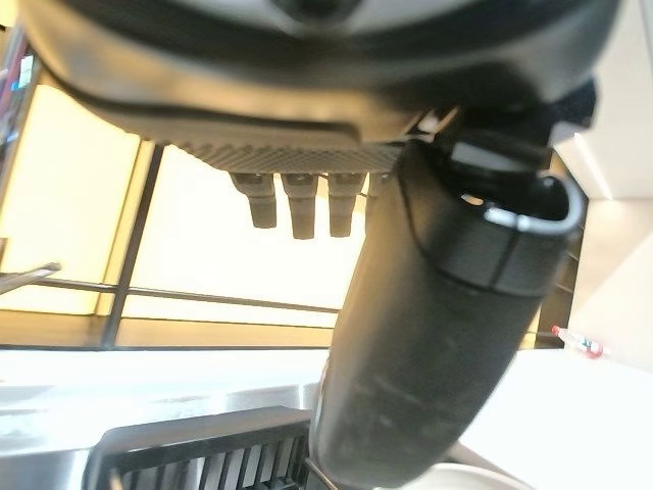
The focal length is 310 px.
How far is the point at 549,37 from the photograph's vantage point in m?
0.044

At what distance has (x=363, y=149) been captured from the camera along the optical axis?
66 millimetres

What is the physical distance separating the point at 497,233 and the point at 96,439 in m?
0.310

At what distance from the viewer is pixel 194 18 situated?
0.043 metres

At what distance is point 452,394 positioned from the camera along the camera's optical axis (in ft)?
0.213

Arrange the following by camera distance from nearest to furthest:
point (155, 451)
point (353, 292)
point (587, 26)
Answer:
point (587, 26)
point (353, 292)
point (155, 451)

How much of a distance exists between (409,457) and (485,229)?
0.210 ft

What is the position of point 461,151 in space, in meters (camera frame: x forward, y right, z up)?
(0.051, 0.020, 0.017)

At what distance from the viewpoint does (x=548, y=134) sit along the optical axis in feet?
0.170

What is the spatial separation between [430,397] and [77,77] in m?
0.085

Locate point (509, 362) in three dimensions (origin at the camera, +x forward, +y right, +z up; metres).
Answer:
(0.063, 0.035, -0.022)

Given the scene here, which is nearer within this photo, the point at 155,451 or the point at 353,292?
the point at 353,292

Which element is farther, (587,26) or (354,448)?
(354,448)

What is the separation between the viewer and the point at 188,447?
24.7 centimetres

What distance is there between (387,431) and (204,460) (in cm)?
25.1

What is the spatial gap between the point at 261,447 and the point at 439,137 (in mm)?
311

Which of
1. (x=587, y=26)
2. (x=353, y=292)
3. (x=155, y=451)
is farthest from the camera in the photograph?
(x=155, y=451)

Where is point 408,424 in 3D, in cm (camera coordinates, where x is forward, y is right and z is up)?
(7.1, 1.6, -3.9)

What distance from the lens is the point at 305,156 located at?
6.9 centimetres

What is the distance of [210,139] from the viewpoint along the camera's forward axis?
6.2cm

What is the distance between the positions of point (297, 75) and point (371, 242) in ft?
0.107

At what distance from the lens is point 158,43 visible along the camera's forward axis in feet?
0.147
